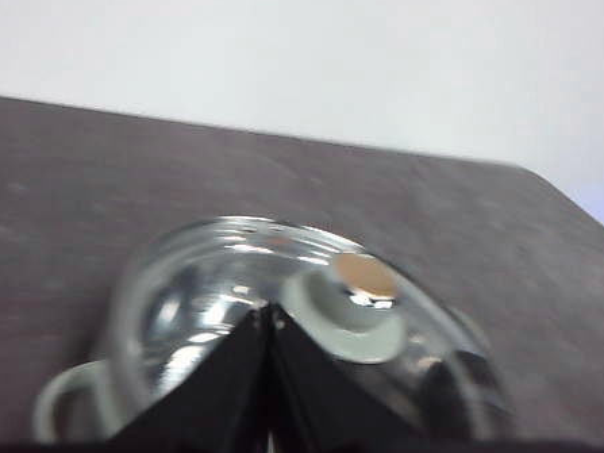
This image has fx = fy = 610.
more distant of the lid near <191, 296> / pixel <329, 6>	pixel <329, 6>
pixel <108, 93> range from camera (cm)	76.6
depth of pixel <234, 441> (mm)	86
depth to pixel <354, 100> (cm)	94.4
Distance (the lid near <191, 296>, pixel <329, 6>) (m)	0.558
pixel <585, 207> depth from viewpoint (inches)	55.7
